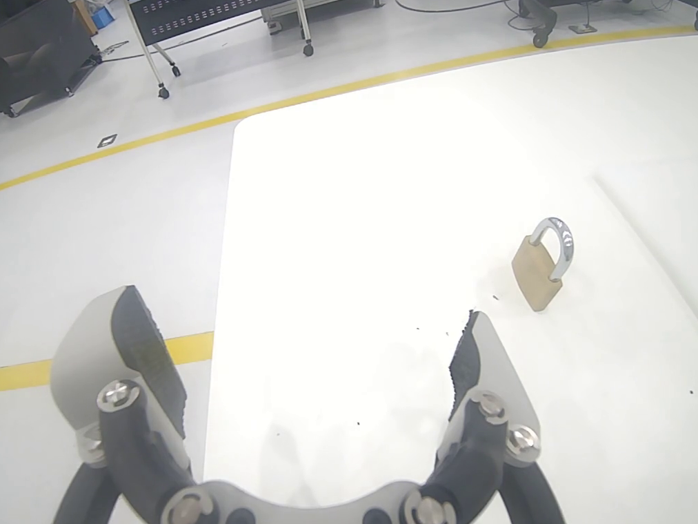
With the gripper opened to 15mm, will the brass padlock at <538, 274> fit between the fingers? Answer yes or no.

No.

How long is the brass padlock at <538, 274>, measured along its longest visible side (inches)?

2.2in.

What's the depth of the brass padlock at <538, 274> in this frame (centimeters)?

21.6cm.

